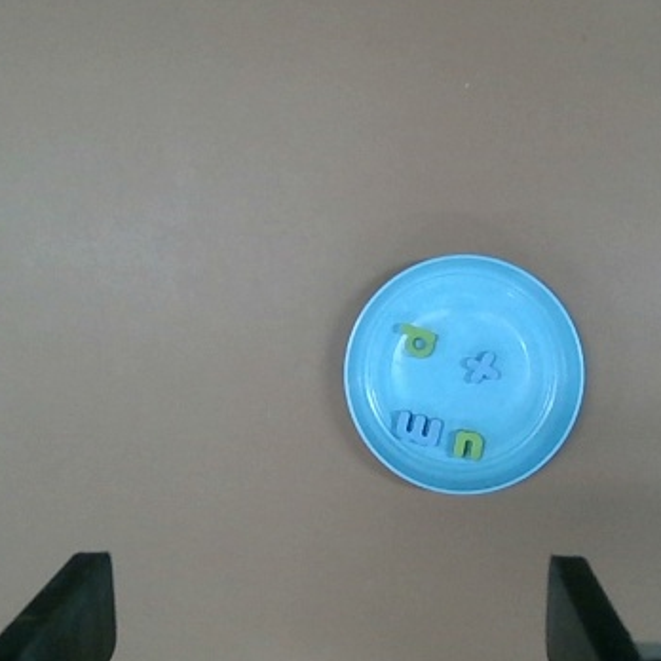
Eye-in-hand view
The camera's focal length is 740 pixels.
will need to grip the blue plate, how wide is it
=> Something like 0.200 m.
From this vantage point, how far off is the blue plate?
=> Somewhere near 0.634 m.
